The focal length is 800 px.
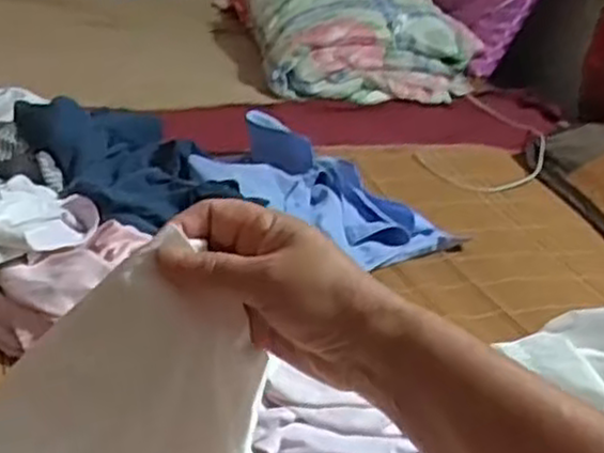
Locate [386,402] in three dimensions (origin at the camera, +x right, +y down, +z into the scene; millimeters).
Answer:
(41, 86, 394)

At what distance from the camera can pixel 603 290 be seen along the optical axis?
1.037 meters

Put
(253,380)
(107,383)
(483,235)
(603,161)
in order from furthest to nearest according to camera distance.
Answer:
(603,161) → (483,235) → (253,380) → (107,383)

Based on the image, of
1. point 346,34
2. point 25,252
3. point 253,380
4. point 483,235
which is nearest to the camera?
point 253,380

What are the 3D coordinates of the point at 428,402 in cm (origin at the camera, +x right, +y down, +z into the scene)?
(5.9, 8.3, 38.0)

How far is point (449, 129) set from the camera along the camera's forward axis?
160.2 cm

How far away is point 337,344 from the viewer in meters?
0.395

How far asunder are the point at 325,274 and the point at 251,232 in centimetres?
5.1

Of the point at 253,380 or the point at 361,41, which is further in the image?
the point at 361,41

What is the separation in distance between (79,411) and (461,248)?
793mm

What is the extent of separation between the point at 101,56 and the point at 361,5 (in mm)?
553

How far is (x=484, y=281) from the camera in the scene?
1.081 meters

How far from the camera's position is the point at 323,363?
1.347ft

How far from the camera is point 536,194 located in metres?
1.289

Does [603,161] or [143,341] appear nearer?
[143,341]

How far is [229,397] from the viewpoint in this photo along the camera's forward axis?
1.425 ft

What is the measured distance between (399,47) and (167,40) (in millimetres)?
543

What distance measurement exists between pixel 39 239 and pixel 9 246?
0.242ft

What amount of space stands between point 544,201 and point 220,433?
0.945 m

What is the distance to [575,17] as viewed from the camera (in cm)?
175.6

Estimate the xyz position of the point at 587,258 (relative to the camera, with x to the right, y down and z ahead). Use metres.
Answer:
(0.384, 0.043, 1.105)

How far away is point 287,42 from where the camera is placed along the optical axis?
61.79 inches
